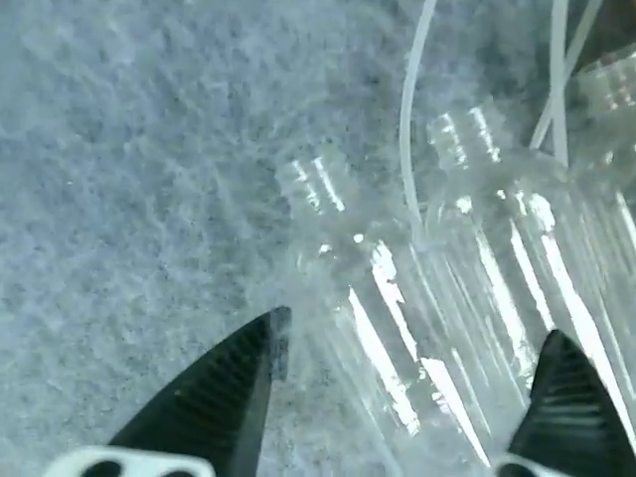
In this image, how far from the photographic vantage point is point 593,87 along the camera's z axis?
0.132m

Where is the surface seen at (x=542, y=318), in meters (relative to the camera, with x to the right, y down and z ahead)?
(0.067, 0.025, 0.142)

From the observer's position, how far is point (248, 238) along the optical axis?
14.0 cm

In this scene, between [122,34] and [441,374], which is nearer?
[122,34]

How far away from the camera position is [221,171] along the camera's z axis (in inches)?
5.29

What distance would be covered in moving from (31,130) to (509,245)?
14.4cm

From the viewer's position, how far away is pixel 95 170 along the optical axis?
13.3 cm

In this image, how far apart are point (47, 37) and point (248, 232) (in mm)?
77

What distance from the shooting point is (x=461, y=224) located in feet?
0.453

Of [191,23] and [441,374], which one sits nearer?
[191,23]

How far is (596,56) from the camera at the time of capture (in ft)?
0.427

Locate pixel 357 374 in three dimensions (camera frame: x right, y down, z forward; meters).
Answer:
(0.009, 0.044, 0.145)

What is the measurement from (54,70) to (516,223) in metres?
0.139

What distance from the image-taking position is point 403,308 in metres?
0.139

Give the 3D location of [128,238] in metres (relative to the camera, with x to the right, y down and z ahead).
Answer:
(-0.062, 0.000, 0.139)

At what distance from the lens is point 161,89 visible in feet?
0.419

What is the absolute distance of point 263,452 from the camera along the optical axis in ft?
0.532

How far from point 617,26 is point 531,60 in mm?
26

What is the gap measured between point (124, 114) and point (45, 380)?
0.094 metres

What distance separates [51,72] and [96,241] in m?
0.050
